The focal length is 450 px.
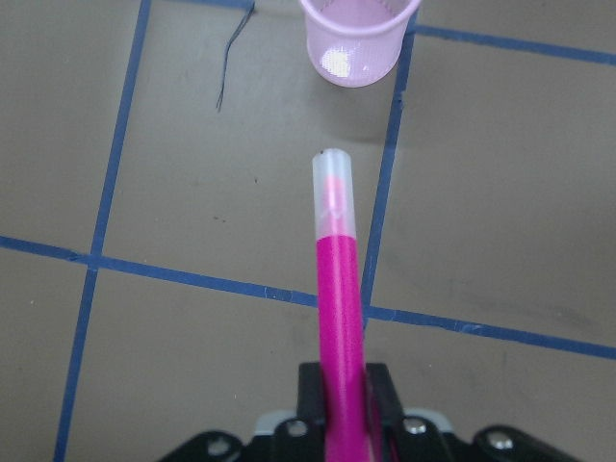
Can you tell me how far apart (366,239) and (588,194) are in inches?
7.42

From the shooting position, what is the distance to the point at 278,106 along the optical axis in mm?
395

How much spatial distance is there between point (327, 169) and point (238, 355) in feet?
0.828

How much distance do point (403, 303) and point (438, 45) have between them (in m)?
0.225

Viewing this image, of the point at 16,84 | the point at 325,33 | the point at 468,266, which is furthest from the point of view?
the point at 16,84

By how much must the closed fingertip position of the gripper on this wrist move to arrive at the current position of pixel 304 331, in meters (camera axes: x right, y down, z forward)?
(-0.016, 0.028, 0.222)

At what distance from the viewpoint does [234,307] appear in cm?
38.8

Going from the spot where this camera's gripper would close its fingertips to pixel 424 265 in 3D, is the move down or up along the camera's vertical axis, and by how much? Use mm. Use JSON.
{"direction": "up", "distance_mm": 29}

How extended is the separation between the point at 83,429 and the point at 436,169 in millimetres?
381

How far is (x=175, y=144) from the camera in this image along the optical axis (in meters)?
0.399

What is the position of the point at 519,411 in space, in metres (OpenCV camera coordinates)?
(0.172, 0.148, 0.367)

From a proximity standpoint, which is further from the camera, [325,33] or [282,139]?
[282,139]

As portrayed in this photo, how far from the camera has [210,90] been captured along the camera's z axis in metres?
0.400

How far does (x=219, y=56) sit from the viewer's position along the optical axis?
0.401m

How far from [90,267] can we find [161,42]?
212 millimetres

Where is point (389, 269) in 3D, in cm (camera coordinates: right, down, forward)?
(6.7, 3.3, 38.0)

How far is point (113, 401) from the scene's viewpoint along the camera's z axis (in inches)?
15.35

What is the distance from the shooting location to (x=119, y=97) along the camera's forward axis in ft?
1.328

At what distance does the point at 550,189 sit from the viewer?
0.375 metres

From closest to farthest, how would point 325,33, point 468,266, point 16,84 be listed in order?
point 325,33, point 468,266, point 16,84

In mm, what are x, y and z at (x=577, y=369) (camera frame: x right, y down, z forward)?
(220, 113, 365)

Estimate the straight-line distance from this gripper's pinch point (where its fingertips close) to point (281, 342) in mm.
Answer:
229

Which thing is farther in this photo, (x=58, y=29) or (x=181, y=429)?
(x=58, y=29)

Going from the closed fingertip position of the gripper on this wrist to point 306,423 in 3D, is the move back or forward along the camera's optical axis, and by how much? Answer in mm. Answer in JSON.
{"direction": "back", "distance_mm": 43}

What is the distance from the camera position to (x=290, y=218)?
38.9cm

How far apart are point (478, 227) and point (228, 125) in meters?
0.234
